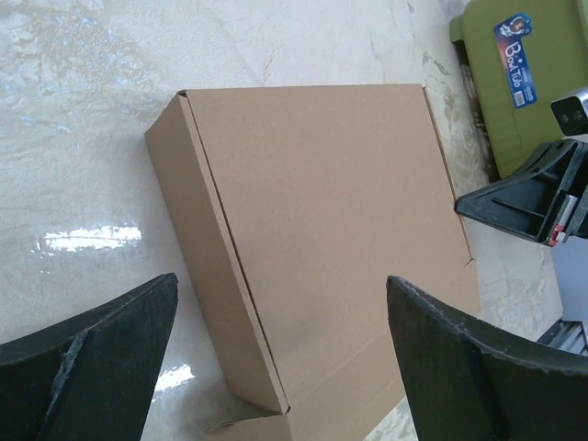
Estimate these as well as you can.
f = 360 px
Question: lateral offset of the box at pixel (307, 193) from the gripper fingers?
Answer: Measured sideways from the fingers, the position of the box at pixel (307, 193) is 1.4 cm to the right.

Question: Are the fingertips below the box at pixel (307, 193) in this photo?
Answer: Yes.

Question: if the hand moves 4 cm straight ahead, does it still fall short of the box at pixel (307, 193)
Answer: yes

